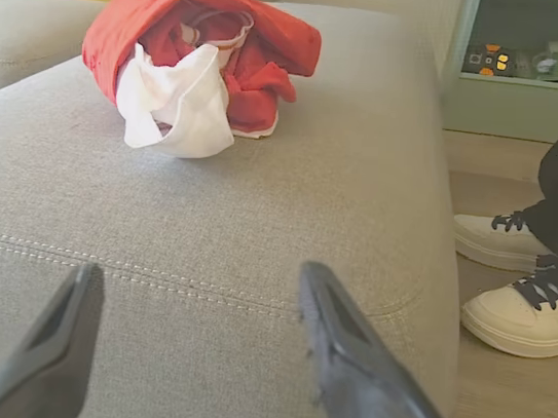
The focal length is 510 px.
1. What's the camera's distance to the point at (193, 339) in m? Just the number.
0.320
2. Of the point at (122, 181) and the point at (364, 133), which one is farther from the camera?
point at (364, 133)
3. How far back from the lens is the point at (135, 348) in m? Just the number.
0.330
4. Estimate depth: the point at (149, 243). [m] Just the number.
0.338
5. What's the depth to the point at (178, 299) in m? Just the number.
0.322
6. the depth at the point at (183, 349) in m? Just the number.
0.322
7. Can you estimate how far the point at (122, 181) is from the point at (183, 349) in m? Just the number.
0.141
